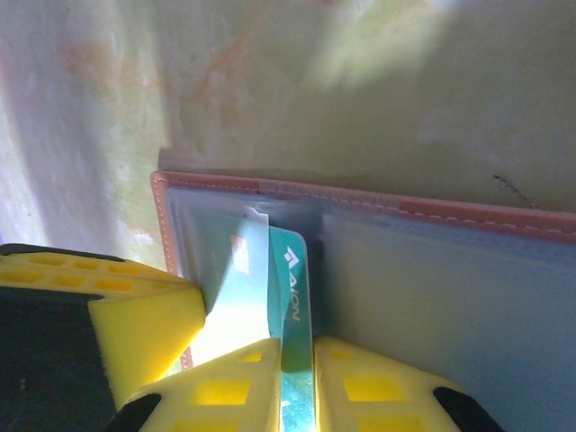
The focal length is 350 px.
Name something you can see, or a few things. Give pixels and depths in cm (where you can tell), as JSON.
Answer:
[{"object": "card holder", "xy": [468, 215], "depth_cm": 6.6}, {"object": "clear sleeve", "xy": [255, 237]}, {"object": "green marbled table", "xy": [360, 90], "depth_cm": 7.3}, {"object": "teal card", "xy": [292, 287], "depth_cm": 8.7}]

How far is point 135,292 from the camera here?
0.342ft

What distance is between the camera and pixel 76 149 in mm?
184

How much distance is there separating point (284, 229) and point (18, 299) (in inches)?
2.64

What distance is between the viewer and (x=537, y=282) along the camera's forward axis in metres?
0.06

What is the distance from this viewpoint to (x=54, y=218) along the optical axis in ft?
0.83

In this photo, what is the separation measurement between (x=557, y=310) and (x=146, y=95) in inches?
5.23

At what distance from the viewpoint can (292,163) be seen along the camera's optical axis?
0.299 ft

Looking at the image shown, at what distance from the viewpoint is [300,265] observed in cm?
8.4

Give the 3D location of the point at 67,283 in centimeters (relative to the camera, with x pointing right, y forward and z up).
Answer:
(-6.6, 10.3, -2.0)

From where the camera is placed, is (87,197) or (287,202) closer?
(287,202)

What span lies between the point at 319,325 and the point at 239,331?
0.119 feet

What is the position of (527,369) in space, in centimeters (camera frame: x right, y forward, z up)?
(4.5, 6.5, -2.9)

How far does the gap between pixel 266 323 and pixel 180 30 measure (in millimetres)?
92

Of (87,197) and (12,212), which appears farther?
(12,212)

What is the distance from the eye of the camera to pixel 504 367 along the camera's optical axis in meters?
0.07

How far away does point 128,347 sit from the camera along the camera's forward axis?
97 millimetres

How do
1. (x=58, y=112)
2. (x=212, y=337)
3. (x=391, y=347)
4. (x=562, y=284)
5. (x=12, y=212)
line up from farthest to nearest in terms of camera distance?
(x=12, y=212), (x=58, y=112), (x=212, y=337), (x=391, y=347), (x=562, y=284)
